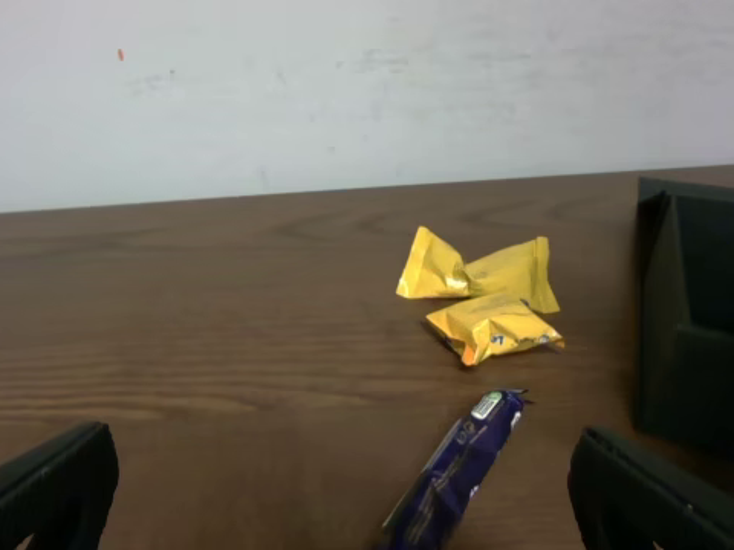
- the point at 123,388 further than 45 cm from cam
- nope
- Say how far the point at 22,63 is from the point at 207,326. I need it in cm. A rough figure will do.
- 38 cm
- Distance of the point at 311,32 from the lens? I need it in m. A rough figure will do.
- 0.52 m
